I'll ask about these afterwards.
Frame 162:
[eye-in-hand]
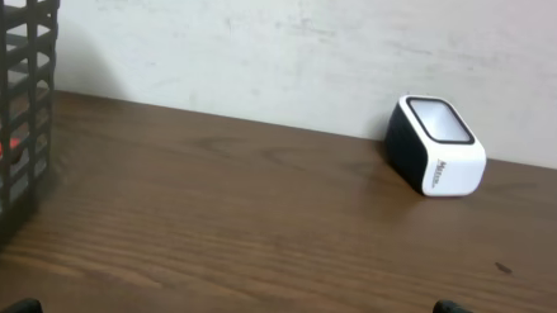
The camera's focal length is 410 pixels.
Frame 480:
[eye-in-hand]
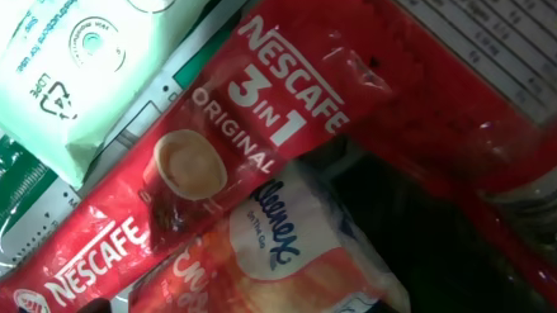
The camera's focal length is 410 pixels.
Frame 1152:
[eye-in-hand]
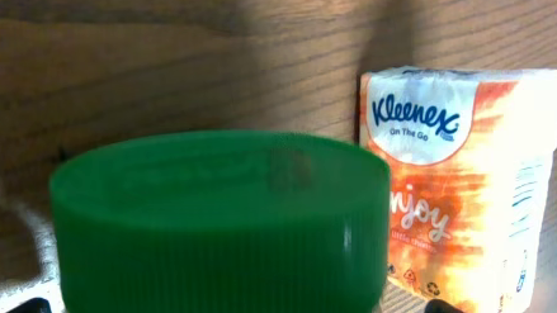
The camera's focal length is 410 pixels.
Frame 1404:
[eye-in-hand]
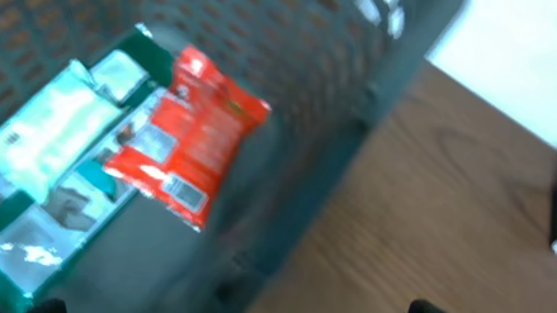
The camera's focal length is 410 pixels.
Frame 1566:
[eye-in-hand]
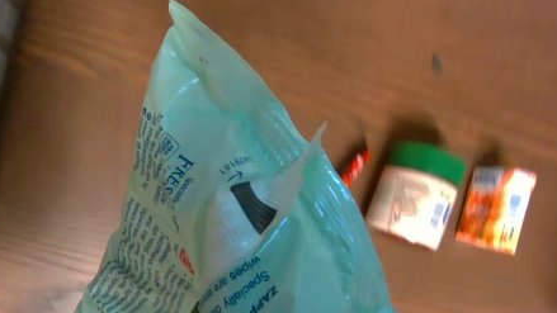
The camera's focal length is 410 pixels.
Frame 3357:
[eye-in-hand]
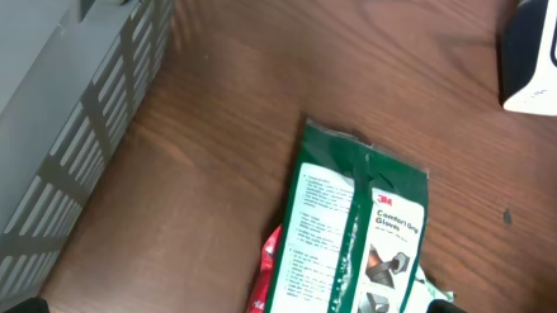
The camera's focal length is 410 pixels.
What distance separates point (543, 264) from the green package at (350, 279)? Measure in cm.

~24.6 centimetres

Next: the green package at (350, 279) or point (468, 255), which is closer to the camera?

the green package at (350, 279)

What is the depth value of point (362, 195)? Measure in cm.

~37.9 centimetres

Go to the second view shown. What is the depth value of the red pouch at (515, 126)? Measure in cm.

~9.1 centimetres

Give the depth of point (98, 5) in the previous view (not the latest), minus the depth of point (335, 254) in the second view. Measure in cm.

28.0 centimetres

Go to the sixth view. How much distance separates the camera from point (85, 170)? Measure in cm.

~26.2 centimetres

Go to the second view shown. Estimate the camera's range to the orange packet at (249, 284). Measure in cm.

~8.7 centimetres

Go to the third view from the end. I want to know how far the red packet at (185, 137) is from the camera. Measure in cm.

~40.5 centimetres

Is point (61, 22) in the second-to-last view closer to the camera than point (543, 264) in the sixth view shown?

yes

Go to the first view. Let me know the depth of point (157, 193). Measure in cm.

~40.4 centimetres

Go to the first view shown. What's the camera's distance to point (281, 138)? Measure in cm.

~57.3 centimetres

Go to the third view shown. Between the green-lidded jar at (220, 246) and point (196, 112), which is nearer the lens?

the green-lidded jar at (220, 246)

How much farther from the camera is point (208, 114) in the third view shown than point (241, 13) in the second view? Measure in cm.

2.0 centimetres

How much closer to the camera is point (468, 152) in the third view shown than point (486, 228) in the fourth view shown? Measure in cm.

41.6 centimetres

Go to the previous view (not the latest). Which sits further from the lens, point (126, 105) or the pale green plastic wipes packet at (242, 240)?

point (126, 105)

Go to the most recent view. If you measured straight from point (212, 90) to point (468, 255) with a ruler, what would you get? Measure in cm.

~31.2 centimetres

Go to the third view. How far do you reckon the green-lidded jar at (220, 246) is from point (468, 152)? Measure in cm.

~8.7 centimetres

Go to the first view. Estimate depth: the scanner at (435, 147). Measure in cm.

~48.8 centimetres

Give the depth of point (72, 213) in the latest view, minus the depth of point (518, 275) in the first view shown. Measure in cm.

-12.7 centimetres

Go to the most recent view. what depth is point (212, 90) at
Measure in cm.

~41.1 centimetres

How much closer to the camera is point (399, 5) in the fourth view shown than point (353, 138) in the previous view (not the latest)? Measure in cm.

11.6 centimetres

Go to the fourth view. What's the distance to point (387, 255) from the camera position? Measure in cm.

~48.3 centimetres

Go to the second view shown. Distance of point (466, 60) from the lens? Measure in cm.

~8.7 centimetres

